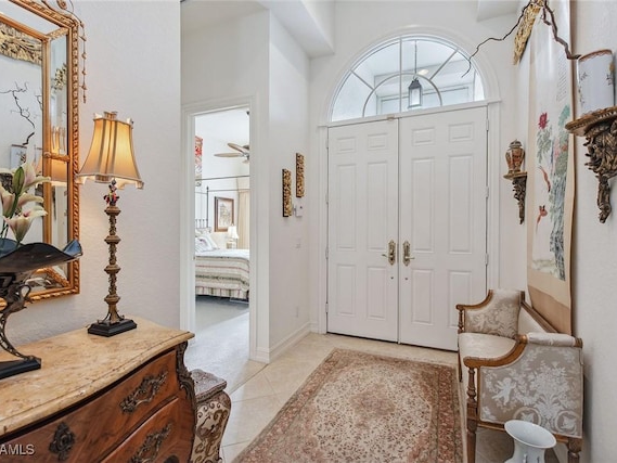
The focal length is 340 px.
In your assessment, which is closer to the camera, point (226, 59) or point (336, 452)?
point (336, 452)

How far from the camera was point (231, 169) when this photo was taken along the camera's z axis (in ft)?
26.8

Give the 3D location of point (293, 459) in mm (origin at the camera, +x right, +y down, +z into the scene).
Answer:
(-83, 1239, 1836)

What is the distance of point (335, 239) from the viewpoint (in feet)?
12.7

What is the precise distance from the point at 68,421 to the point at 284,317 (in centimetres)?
266

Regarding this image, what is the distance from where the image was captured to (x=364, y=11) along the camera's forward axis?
372 cm

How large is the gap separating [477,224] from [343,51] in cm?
240

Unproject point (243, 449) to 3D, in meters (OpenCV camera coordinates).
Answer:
(-0.37, 1.23, 1.90)

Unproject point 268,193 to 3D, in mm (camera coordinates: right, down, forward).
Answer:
(-370, -349, 3108)

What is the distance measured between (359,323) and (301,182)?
1.70m

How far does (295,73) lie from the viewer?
3.62 metres

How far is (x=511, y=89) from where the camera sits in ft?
10.4

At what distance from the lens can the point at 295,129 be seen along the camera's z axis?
11.8ft

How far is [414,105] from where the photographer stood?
3586mm

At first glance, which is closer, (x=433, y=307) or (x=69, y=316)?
(x=69, y=316)

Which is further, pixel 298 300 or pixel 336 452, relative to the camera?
pixel 298 300

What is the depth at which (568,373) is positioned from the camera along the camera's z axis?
154 cm

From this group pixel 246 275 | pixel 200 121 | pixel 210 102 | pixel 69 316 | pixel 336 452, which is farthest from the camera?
pixel 200 121

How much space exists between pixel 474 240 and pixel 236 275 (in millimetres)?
3401

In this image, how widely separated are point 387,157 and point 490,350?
2.16 m

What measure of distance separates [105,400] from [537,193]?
8.58ft

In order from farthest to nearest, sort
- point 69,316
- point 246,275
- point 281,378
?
point 246,275, point 281,378, point 69,316

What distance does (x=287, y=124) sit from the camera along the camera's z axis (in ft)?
11.3
